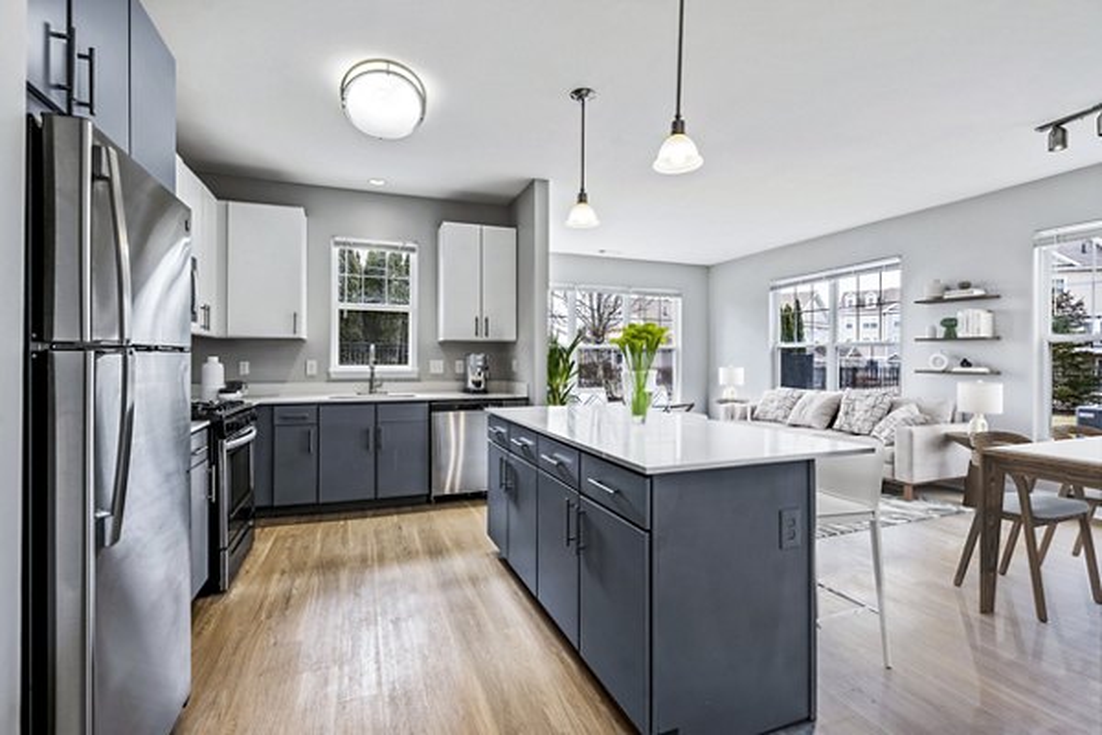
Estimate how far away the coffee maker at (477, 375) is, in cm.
472.7
